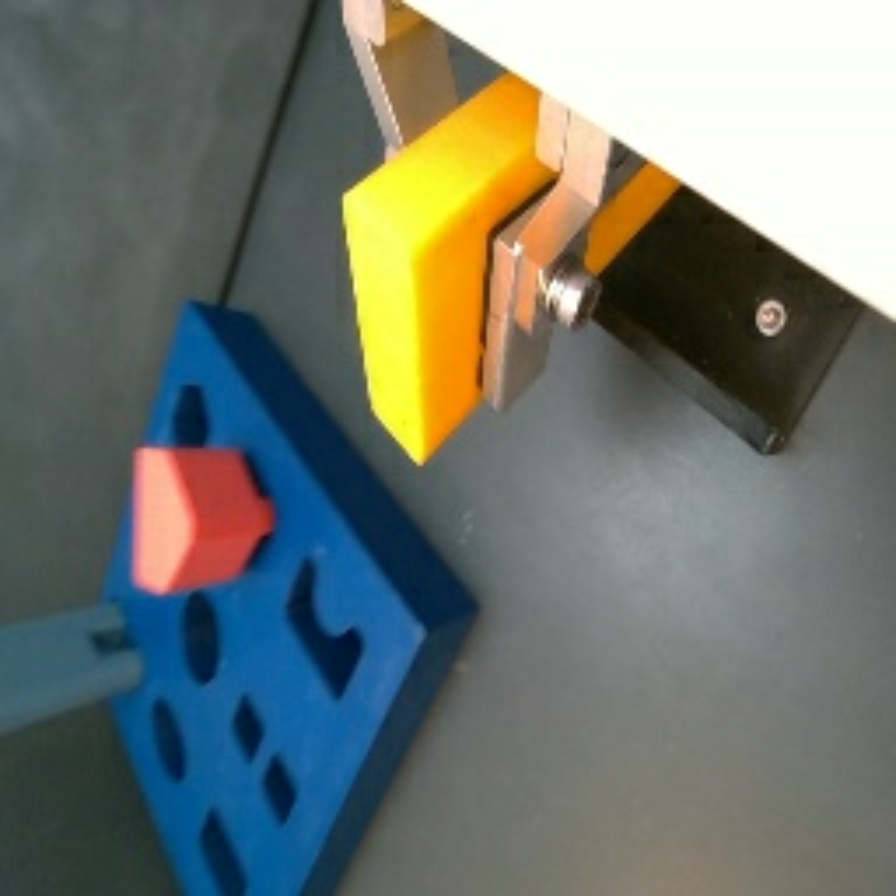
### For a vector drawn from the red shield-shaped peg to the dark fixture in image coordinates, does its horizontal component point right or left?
right

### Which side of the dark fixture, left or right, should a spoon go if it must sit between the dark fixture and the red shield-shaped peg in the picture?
left

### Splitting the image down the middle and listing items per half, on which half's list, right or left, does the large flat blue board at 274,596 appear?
left

